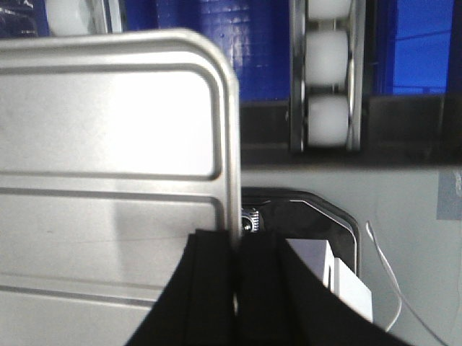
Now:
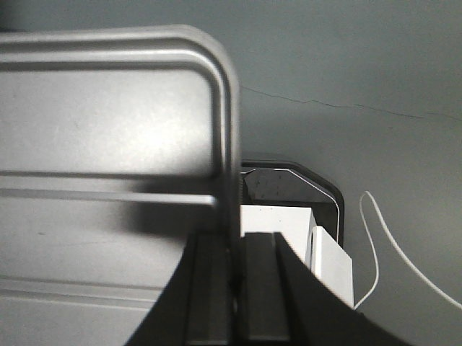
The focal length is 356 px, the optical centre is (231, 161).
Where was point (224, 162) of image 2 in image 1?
moved
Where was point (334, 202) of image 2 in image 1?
[350, 232]
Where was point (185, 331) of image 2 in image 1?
on the gripper
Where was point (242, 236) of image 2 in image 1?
on the gripper
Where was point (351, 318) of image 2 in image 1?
on the gripper
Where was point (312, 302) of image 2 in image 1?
on the gripper
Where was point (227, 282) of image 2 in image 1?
on the gripper
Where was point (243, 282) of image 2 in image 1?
on the gripper
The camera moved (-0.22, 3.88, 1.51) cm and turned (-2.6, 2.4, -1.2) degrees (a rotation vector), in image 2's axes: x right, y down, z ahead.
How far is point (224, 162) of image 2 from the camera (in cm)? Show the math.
In image 1: it moved, so can't triangulate
Depth ≈ 12.7 cm
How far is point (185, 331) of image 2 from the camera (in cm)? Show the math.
In image 1: it moves with the camera, so can't triangulate
Depth ≈ 7.2 cm
